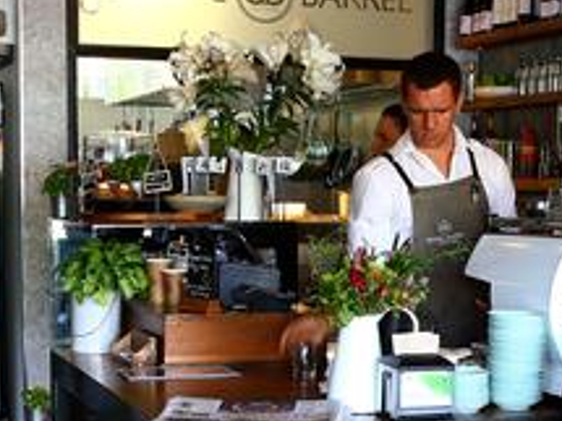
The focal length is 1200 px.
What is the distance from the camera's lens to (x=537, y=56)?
7.16m

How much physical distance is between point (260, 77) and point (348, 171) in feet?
2.73

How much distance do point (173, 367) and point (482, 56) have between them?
4.28 metres

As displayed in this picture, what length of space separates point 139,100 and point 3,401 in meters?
2.05

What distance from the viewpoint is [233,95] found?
456cm

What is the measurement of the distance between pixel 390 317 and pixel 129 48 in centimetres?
420

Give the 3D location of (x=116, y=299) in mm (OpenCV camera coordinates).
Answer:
(-628, 341, 4608)

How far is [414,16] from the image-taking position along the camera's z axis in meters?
7.76

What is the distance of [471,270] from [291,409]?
2.57 feet

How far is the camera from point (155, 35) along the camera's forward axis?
23.6 ft

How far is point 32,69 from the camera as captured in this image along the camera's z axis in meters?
6.86

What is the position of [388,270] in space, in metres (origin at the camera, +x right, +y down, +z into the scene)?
(0.29, 0.16, 3.19)

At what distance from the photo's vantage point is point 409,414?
3.04 meters

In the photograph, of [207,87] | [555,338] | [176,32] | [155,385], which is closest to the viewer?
[555,338]

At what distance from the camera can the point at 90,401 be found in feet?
13.3

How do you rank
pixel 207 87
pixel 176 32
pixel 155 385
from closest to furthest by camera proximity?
pixel 155 385 < pixel 207 87 < pixel 176 32

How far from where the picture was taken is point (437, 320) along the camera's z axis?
4047 mm

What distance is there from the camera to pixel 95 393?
3.94m

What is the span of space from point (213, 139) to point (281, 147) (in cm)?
50

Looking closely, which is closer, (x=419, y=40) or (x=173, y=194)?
(x=173, y=194)

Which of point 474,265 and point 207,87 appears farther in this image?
point 207,87

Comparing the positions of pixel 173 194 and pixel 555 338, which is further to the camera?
pixel 173 194

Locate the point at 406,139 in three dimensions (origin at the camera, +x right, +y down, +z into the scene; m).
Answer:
(0.45, -0.25, 4.32)
